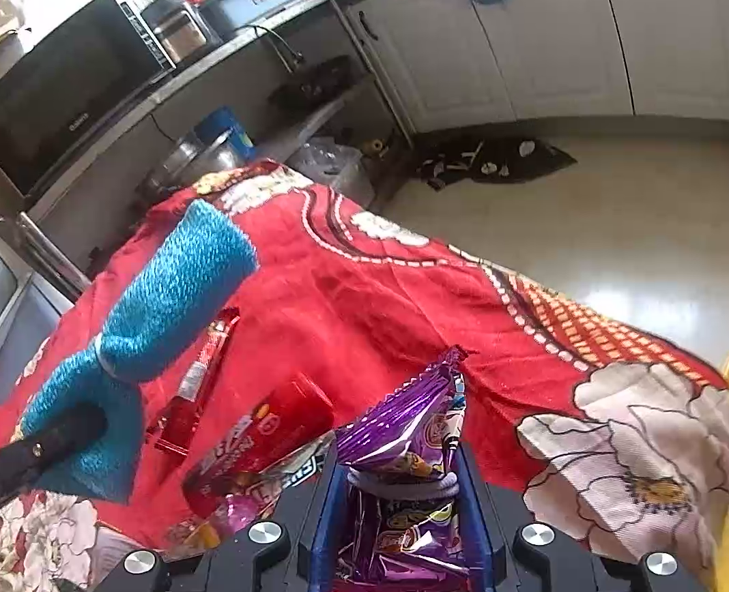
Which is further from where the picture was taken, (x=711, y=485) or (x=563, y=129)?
(x=563, y=129)

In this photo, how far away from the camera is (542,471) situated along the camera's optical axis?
0.454 feet

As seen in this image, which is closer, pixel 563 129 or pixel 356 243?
pixel 356 243

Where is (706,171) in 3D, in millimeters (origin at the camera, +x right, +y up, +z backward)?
(971, 409, -881)

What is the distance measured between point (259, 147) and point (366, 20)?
23.24 inches

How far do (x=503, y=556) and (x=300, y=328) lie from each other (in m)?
0.21

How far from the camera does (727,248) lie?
715 mm

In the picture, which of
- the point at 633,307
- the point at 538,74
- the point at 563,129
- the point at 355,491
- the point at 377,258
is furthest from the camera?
the point at 563,129

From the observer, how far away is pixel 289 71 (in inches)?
60.68

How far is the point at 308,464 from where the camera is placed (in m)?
0.18

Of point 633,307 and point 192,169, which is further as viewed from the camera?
point 192,169

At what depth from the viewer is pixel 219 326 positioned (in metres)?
0.29

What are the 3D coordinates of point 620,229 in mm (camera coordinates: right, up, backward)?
(645, 190, -919)

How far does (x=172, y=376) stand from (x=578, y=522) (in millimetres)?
298

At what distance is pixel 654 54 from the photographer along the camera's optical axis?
85.3cm

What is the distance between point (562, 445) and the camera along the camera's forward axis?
0.453 feet

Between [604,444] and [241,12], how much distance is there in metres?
1.36

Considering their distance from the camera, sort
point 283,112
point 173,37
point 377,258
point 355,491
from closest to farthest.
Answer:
point 355,491 → point 377,258 → point 173,37 → point 283,112

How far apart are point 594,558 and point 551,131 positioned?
4.898ft

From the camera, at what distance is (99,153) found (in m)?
0.74

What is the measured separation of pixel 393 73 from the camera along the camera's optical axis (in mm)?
1387

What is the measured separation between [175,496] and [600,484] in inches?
9.30

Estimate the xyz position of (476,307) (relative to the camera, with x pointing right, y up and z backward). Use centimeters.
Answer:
(5.8, -0.6, -21.4)
